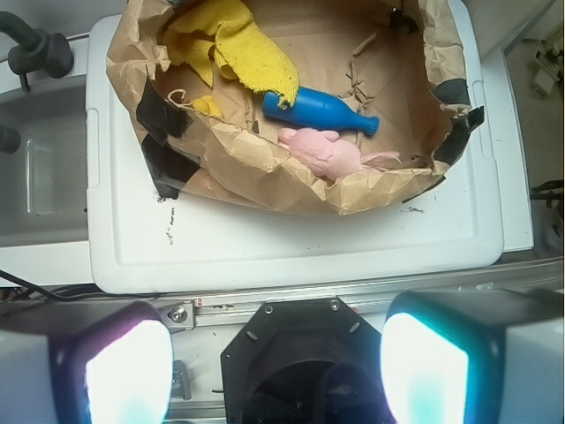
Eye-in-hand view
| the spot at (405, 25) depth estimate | 263 mm |
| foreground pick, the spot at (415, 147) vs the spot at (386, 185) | the spot at (386, 185) |
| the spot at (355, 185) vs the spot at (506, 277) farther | the spot at (506, 277) |
